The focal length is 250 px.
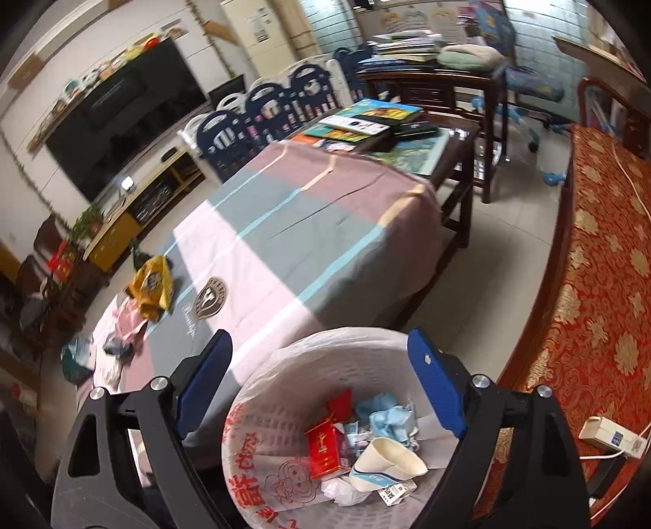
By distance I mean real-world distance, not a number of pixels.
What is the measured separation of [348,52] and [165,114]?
6.254 ft

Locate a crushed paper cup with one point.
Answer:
(387,458)

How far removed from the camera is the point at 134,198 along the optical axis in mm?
1759

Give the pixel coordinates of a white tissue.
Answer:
(344,490)

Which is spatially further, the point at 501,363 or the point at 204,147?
the point at 204,147

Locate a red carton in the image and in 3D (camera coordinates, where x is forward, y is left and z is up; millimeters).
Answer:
(324, 448), at (296, -2, -270)

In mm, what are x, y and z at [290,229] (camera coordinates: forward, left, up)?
(426, 54, 60)

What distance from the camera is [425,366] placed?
93 mm

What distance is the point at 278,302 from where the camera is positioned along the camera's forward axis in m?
0.340

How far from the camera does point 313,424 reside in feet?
1.124

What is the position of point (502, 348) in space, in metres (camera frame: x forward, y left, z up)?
(0.554, -0.520, -0.244)

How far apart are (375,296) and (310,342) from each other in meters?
0.137

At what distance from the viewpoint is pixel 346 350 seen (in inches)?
10.84

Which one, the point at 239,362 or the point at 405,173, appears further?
the point at 405,173

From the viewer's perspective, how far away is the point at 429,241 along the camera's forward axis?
1.335 feet

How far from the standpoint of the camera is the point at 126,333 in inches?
14.84

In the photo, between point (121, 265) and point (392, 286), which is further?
point (121, 265)

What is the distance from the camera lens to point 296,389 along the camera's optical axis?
301 millimetres

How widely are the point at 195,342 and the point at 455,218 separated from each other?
870mm

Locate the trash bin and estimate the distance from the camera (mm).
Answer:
(261, 391), 265 mm

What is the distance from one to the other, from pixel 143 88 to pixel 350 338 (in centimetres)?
292.6
